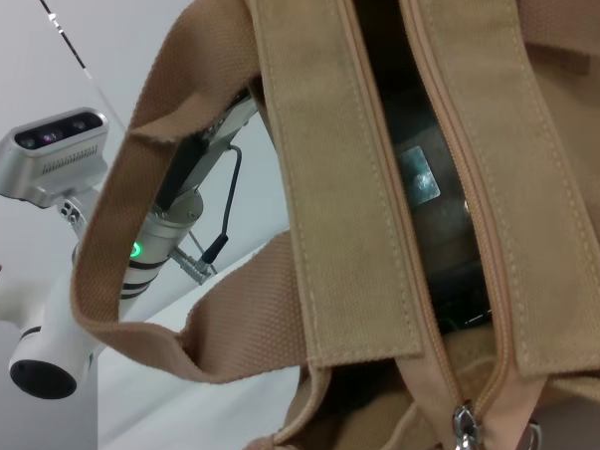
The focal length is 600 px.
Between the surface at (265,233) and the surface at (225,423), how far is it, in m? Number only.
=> 0.362
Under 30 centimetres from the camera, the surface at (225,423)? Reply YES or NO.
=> NO
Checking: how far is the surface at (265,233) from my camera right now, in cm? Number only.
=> 93.1
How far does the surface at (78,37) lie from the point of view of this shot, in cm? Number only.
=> 79.8
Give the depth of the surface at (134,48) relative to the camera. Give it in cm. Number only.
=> 82.3
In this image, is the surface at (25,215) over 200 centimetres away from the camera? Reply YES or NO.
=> NO
